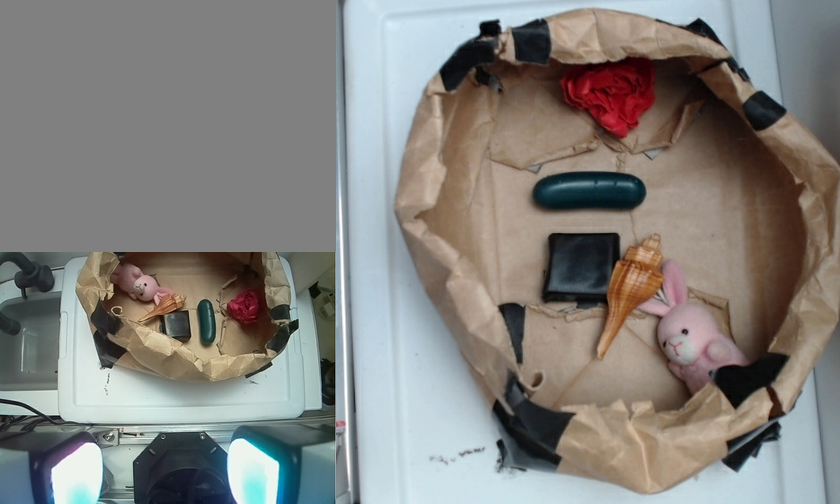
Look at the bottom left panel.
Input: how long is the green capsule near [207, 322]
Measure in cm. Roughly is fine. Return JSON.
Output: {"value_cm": 8}
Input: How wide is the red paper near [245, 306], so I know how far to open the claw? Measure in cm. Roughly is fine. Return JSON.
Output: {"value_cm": 5}
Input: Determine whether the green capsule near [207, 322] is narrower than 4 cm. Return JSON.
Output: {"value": true}
